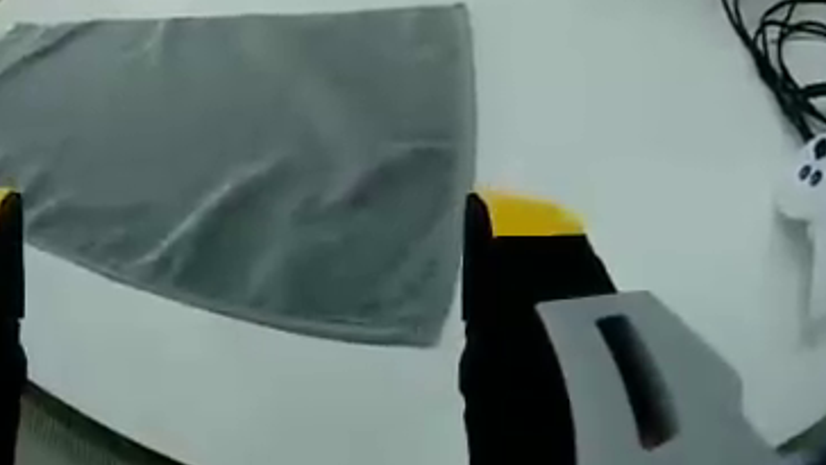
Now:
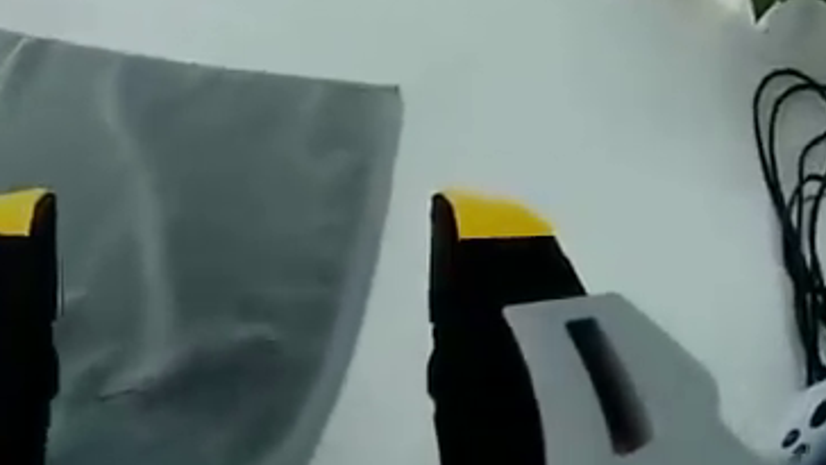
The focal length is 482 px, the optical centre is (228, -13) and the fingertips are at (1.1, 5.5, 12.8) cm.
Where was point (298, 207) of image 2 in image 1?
[414, 86]
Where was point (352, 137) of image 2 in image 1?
[440, 38]
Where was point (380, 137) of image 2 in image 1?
[459, 38]
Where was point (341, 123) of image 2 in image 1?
[430, 32]
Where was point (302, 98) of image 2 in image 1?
[401, 21]
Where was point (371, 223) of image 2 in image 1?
[465, 88]
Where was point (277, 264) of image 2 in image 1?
[408, 122]
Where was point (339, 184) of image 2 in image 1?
[438, 68]
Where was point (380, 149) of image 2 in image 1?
[461, 46]
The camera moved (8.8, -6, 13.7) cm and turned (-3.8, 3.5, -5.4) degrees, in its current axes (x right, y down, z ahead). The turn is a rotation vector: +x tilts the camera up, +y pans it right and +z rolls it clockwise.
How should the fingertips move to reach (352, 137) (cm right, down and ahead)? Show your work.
Match in image 1: (440, 38)
Lens distortion: small
Without the rotation = (440, 38) rotated by (3.8, -3.5, 5.4) degrees = (401, 23)
Disparity in y = 23 − 137 = -114 px
Pixels from centre = 23 − (-13) = 36 px
Depth = (focal length × move down − pixels from centre × move ahead) / disparity = (482 × (-6) − 36 × 13.7) / (-114) = (-2892 − 493.2) / (-114) = -3385.2 / (-114) = 29.7 cm
Right of the camera ≈ 8.1 cm
Down from the camera ≈ 9.8 cm
From the fingertips = (right, down, depth) − fingertips = (8.1, 9.8, 29.7) − (1.1, 5.5, 12.8) = (7.0, 4.3, 16.9) cm
Between the fingers? no
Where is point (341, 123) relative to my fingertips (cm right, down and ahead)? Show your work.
Match in image 1: (430, 32)
Lens distortion: small
Without the rotation = (430, 32) rotated by (3.8, -3.5, 5.4) degrees = (392, 16)
Disparity in y = 16 − 123 = -107 px
Pixels from centre = 16 − (-13) = 29 px
Depth = (focal length × move down − pixels from centre × move ahead) / disparity = (482 × (-6) − 29 × 13.7) / (-107) = (-2892 − 397.3) / (-107) = -3289.3 / (-107) = 30.7 cm
Right of the camera ≈ 7.6 cm
Down from the camera ≈ 9.1 cm
From the fingertips = (right, down, depth) − fingertips = (7.6, 9.1, 30.7) − (1.1, 5.5, 12.8) = (6.5, 3.6, 17.9) cm
Between the fingers? no
